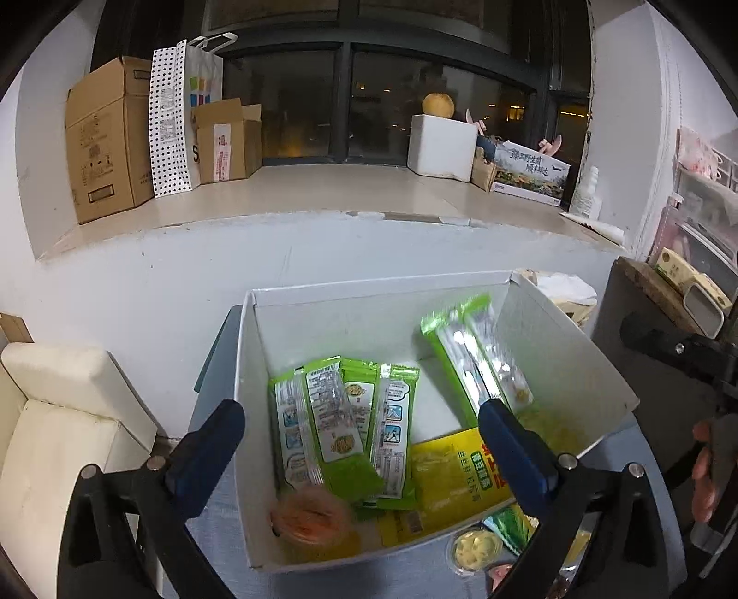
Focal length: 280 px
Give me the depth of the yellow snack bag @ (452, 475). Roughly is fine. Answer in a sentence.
The depth is 8 inches.

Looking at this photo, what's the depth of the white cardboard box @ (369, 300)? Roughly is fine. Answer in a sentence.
I'd say 10 inches.

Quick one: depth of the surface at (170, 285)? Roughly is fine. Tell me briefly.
Estimated at 16 inches.

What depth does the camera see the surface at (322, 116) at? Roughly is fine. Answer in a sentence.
I'd estimate 28 inches.

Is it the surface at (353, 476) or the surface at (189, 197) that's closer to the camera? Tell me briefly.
the surface at (353, 476)

